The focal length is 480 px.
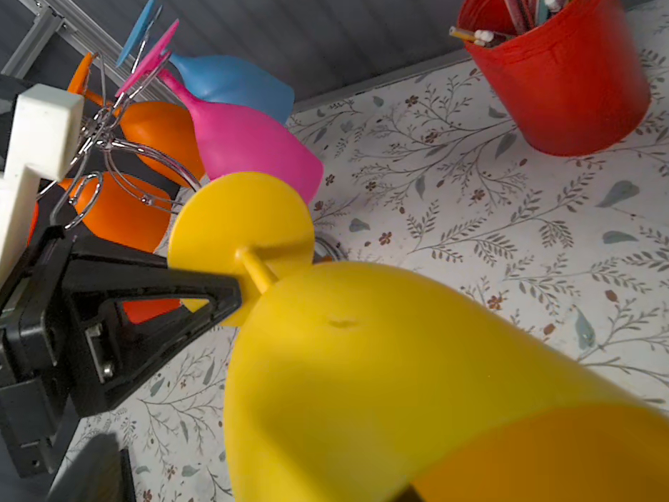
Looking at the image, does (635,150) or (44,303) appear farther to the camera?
(635,150)

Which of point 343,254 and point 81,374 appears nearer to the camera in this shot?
point 81,374

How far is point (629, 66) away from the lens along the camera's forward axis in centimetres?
44.4

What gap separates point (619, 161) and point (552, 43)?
0.446ft

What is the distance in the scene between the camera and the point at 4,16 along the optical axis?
0.689 metres

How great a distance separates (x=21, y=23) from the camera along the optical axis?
711 millimetres

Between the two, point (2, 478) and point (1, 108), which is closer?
point (1, 108)

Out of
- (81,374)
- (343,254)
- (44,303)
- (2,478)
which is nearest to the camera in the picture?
(44,303)

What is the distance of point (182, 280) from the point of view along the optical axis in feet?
0.701

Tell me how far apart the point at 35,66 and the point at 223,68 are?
1.713 ft

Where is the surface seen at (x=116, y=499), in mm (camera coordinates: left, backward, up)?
(38, -82, -40)

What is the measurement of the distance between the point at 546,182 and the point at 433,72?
0.234 metres

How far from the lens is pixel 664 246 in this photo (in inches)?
17.01

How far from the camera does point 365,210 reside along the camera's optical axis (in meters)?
0.624

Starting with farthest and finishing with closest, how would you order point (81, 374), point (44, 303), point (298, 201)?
point (298, 201)
point (81, 374)
point (44, 303)

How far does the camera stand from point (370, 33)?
0.688 metres

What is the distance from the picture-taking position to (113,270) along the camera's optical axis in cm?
20.2

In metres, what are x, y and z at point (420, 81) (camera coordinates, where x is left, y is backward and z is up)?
(-0.111, -0.670, 0.218)

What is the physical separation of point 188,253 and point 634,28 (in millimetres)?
516

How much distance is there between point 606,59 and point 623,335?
0.658ft

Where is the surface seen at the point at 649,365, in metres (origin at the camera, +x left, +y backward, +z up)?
(-0.212, -0.405, -0.070)

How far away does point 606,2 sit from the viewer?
0.398 metres
